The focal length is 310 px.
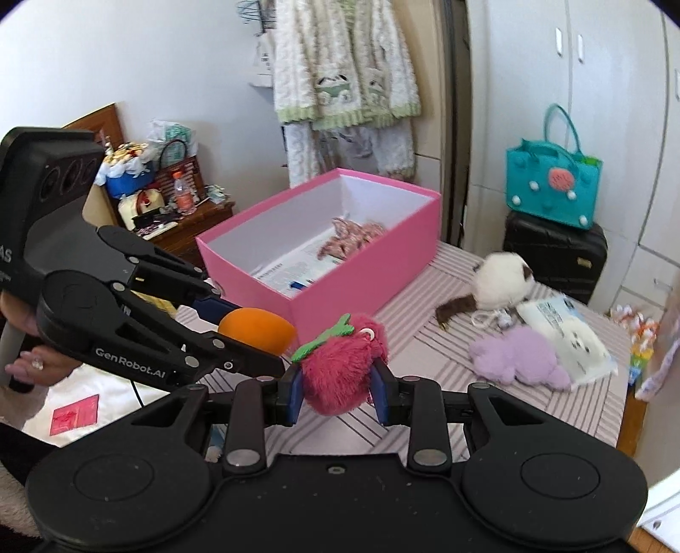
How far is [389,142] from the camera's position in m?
1.225

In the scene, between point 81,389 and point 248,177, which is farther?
point 248,177

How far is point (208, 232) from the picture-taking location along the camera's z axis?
0.399 meters

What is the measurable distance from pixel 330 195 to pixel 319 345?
0.449 m

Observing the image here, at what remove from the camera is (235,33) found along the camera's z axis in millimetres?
1068

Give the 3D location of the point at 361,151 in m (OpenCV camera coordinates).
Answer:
(0.126, -0.721, 1.464)

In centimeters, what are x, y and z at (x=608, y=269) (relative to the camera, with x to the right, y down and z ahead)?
(99.5, -9.6, 83.7)

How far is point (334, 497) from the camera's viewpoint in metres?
0.047

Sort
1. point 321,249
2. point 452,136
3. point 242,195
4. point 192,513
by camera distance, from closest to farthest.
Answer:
point 192,513 < point 321,249 < point 452,136 < point 242,195

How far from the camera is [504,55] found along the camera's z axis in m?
0.695

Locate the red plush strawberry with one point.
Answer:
(342, 368)

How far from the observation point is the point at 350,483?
1.99 inches

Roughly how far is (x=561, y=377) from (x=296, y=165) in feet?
3.424

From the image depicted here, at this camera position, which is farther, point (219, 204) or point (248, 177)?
point (248, 177)

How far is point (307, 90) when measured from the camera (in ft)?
2.780

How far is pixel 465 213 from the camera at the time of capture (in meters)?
1.176

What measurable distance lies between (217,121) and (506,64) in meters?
1.263

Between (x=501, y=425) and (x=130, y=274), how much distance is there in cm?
18.8
